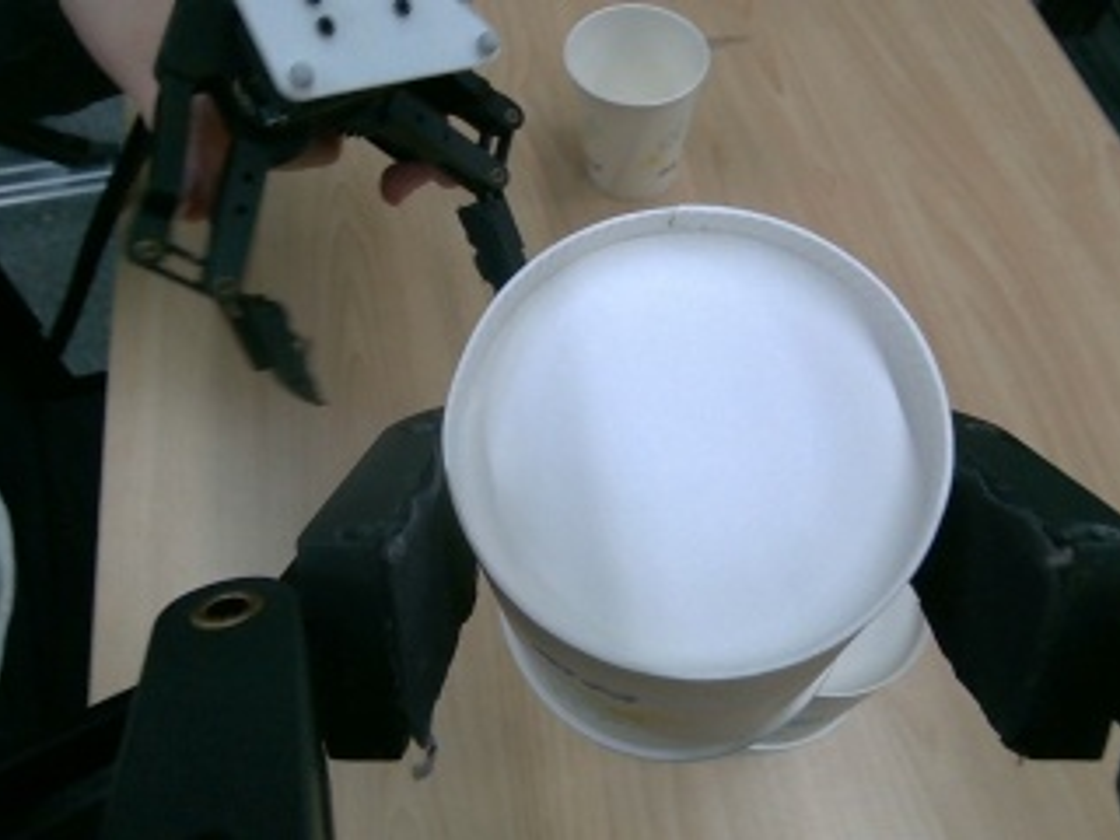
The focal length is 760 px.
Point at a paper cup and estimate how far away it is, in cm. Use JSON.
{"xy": [694, 432], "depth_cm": 8.4}
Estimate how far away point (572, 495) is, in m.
0.081
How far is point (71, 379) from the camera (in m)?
0.475
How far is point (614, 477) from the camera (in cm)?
8.2
